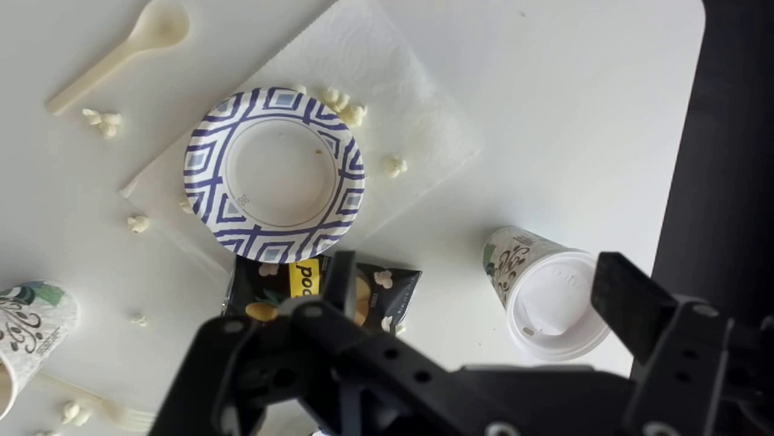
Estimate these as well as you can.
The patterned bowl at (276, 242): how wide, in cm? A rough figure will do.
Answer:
15
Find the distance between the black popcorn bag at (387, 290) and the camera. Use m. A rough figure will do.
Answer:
0.42
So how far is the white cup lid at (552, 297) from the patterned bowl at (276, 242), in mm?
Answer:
243
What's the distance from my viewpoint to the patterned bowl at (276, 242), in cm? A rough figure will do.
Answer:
40
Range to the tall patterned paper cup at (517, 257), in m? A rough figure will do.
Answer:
0.37
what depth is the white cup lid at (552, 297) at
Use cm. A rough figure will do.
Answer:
36
